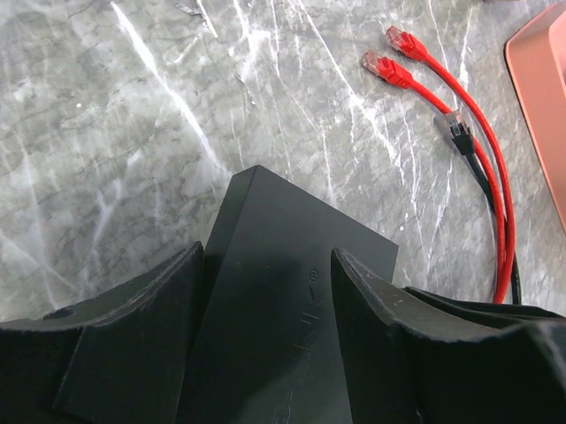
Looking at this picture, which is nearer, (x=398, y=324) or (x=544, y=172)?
(x=398, y=324)

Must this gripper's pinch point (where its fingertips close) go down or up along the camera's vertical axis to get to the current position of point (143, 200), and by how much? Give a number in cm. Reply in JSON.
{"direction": "up", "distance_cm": 2.3}

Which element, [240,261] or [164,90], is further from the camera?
[164,90]

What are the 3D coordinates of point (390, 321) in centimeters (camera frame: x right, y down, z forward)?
(2.3, 2.3, 7.3)

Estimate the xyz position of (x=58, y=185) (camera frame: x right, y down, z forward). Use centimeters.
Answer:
(-8.5, -1.1, 13.1)

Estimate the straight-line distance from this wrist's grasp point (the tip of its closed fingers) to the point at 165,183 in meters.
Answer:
0.055

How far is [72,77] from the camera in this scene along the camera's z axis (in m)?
0.137

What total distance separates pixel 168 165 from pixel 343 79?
0.430ft

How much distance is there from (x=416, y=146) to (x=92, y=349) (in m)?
0.251

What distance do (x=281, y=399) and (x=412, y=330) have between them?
3.93 inches

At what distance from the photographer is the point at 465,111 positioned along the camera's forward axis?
306 millimetres

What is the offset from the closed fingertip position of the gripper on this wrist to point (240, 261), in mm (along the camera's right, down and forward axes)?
(-10, 1, -12)

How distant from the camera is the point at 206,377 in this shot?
12.5 centimetres

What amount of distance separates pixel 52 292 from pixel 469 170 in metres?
0.308

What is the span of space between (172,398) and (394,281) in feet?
0.540

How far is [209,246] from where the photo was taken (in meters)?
0.153

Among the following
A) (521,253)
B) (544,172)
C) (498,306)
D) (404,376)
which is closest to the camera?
(404,376)

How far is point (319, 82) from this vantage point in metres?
0.212

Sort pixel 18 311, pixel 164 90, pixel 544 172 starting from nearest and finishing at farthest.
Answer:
pixel 18 311 < pixel 164 90 < pixel 544 172

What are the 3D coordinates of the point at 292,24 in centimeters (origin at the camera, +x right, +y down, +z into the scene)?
(0.6, -11.3, 20.4)

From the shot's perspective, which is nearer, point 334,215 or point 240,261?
point 240,261

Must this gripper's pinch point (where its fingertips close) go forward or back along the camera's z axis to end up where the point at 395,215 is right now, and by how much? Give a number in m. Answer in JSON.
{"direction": "forward", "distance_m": 0.088}

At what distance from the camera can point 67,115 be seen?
0.443 ft

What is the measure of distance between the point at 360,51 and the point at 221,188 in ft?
0.480

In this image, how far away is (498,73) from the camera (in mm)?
352

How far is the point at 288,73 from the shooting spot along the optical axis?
0.199 m

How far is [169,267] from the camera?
4.56 inches
